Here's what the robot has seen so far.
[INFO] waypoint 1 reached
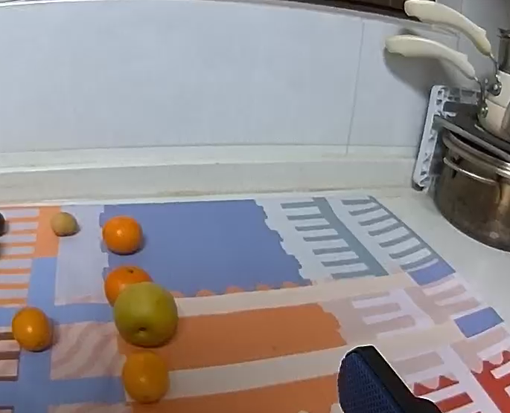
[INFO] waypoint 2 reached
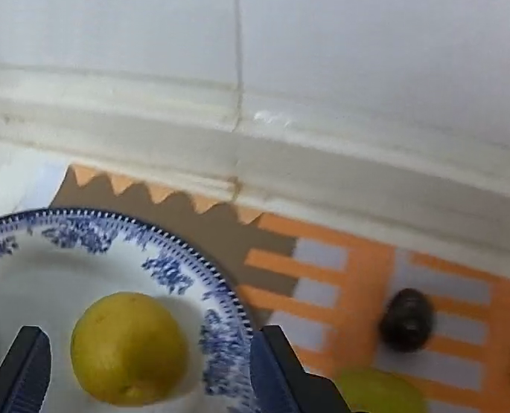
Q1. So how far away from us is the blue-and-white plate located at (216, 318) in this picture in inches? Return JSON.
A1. {"value_in": 8.2}

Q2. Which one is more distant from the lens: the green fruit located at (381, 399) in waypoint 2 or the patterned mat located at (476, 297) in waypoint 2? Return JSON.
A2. {"value": "patterned mat"}

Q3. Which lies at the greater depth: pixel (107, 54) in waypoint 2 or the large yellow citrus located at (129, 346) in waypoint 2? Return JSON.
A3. {"value": "pixel (107, 54) in waypoint 2"}

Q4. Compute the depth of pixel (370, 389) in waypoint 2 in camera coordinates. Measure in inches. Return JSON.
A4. {"value_in": 6.0}

